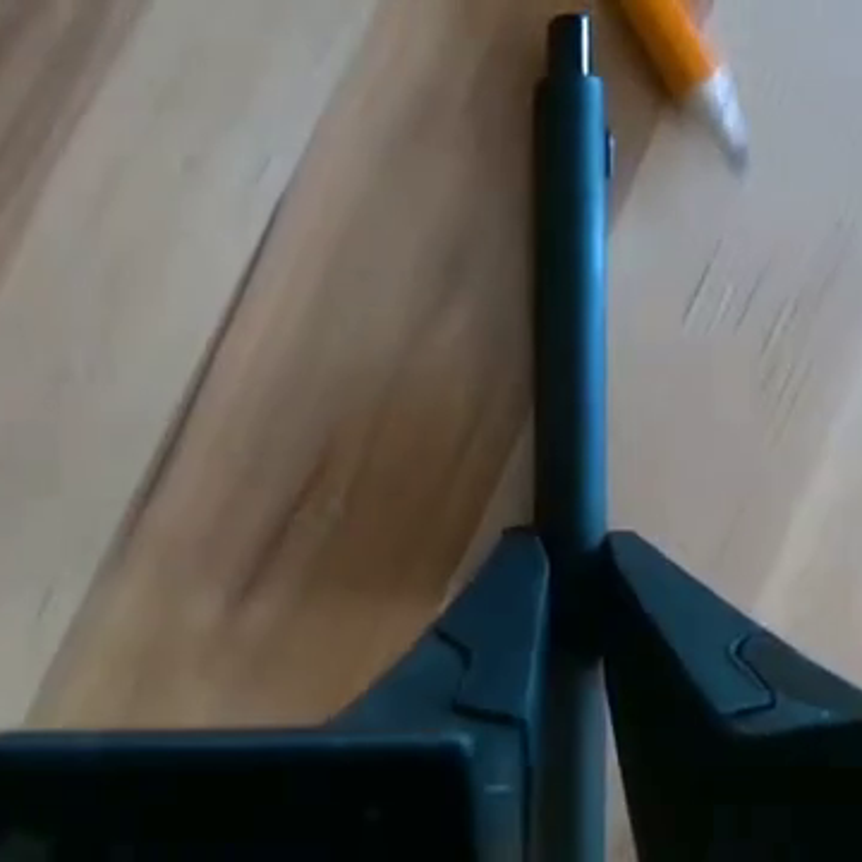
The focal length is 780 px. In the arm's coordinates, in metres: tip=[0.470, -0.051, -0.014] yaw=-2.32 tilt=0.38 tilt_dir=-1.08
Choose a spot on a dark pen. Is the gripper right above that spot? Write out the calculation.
Dark pen: pixel (571, 286)
Going straight down, the gripper lands at: (574, 563)
Gap right in the image ≈ -0.004 m
Gap up in the image ≈ 0.036 m
Image right, in the arm's axes = (cos(yaw), sin(yaw)) = (cos(-2.32), sin(-2.32)) = (-0.681, -0.732)
Image up, in the arm's axes = (-sin(yaw), cos(yaw)) = (0.732, -0.681)
Move = gap right × image right + gap up × image up = -0.004 × (-0.681, -0.732) + 0.036 × (0.732, -0.681) = (0.029, -0.022) m
Goal = tip + move = (0.470, -0.051) + (0.029, -0.022) = (0.499, -0.073) m
Distance to move = √(0.029² + (-0.022)²) = 0.036 m
Lined up (within 0.02 m)? 0.036 ≥ 0.02, so no
